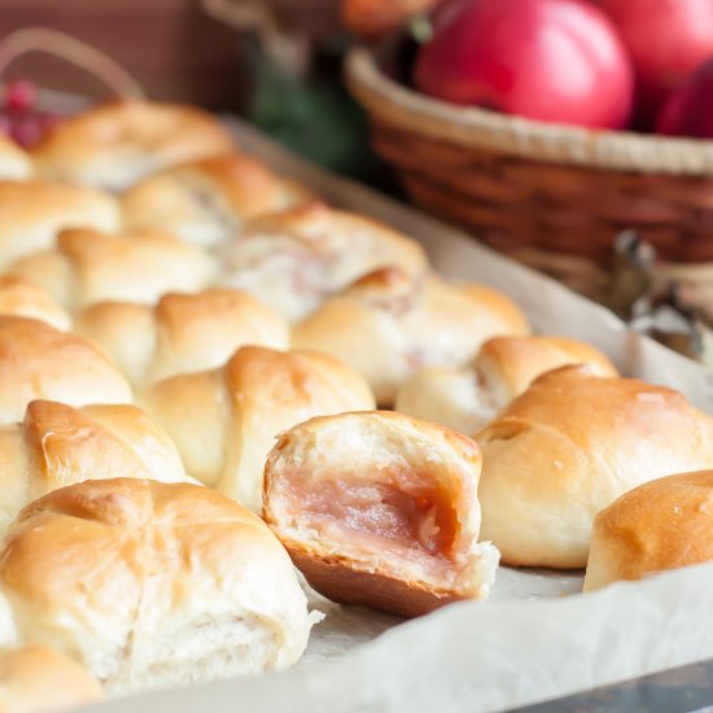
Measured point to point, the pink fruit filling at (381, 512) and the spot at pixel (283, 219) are 22.8cm apart.
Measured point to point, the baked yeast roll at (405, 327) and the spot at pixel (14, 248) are 15.3cm apart.
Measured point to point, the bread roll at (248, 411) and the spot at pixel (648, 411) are 12.4cm apart.
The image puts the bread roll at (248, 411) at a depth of 60.2cm.
